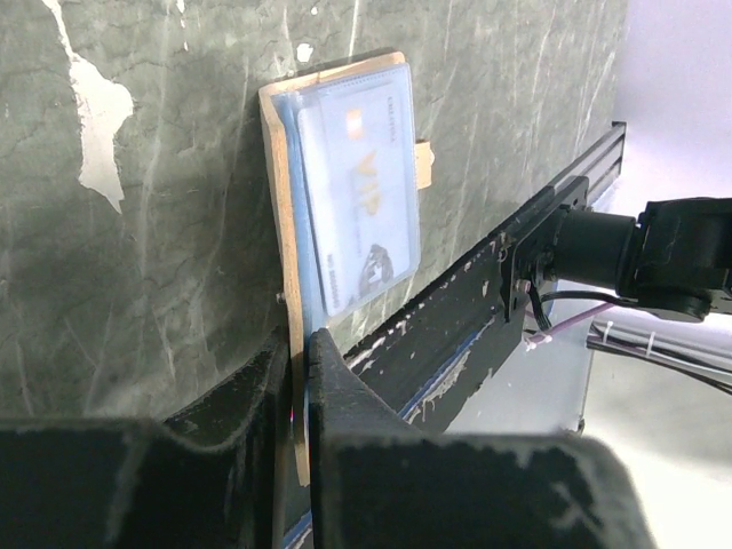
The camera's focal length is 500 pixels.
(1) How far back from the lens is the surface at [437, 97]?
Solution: around 0.260 m
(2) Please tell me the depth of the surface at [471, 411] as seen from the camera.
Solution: around 0.392 m
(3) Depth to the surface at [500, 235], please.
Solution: around 0.368 m
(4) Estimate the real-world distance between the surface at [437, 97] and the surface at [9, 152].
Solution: around 0.204 m
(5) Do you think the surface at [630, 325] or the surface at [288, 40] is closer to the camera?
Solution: the surface at [288, 40]
